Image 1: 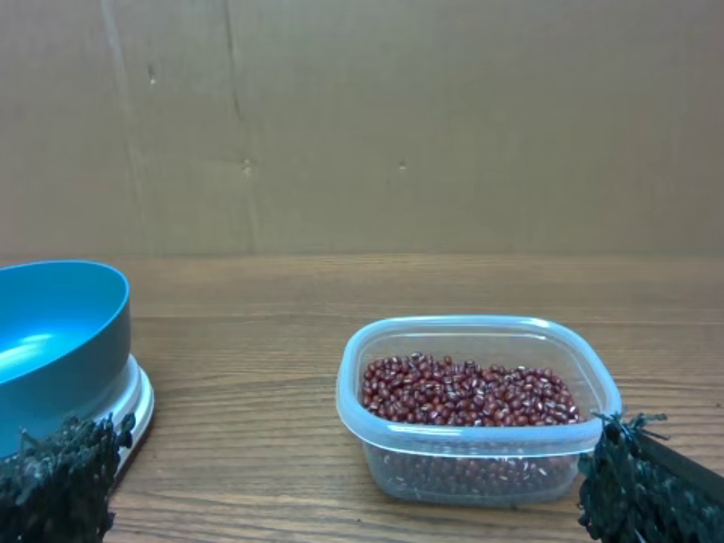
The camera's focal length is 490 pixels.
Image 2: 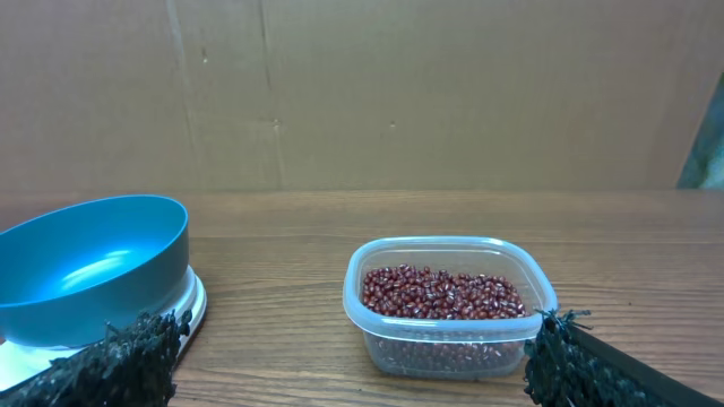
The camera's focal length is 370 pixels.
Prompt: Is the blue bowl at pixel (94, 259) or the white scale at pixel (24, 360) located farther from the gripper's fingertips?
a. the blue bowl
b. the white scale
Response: a. the blue bowl

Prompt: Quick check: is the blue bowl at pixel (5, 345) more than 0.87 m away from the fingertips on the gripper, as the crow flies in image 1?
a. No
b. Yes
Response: a. No

